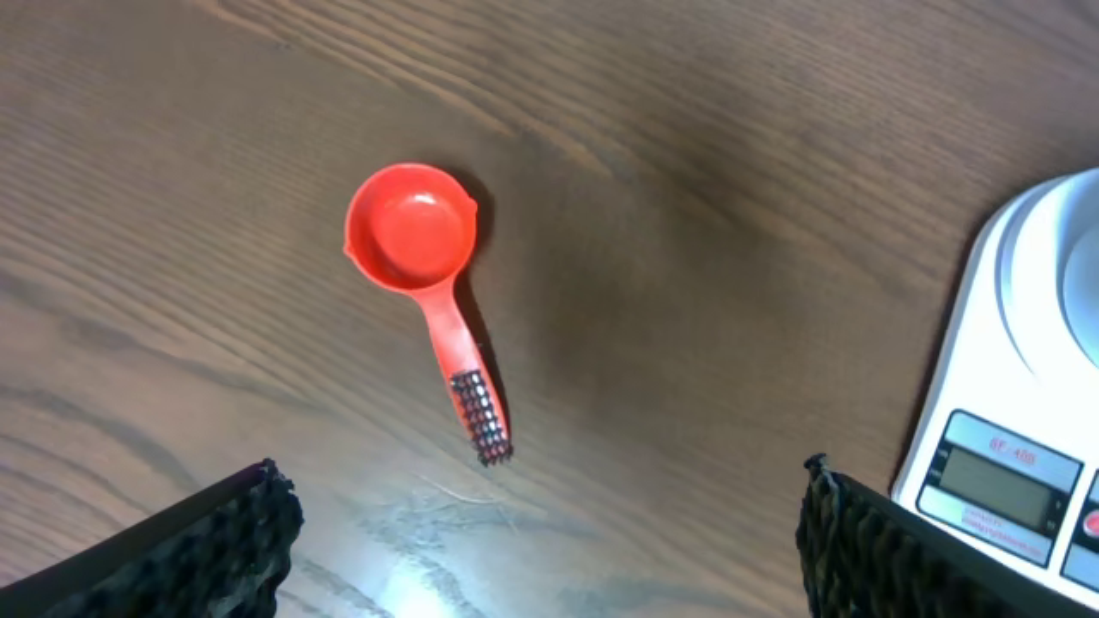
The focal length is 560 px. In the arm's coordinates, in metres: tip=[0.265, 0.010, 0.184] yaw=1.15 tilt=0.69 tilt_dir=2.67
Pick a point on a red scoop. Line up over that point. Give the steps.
Red scoop: at (412, 232)
Going straight down, the gripper lands at: (535, 466)
Error right in the picture: about -0.068 m
Error up in the picture: about 0.120 m
Picture right, in the arm's axes = (cos(yaw), sin(yaw)) = (cos(1.15), sin(1.15)) = (0.408, 0.913)
Picture up, in the arm's axes = (-sin(yaw), cos(yaw)) = (-0.913, 0.408)
Move = error right * picture right + error up * picture up = -0.068 * (0.408, 0.913) + 0.120 * (-0.913, 0.408) = (-0.137, -0.013) m
New position = tip + move = (0.265, 0.010) + (-0.137, -0.013) = (0.128, -0.003) m
Length of the move = sqrt((-0.137)^2 + (-0.013)^2) = 0.138 m
Already lined up (within 0.02 m)? 0.138 >= 0.02, so no
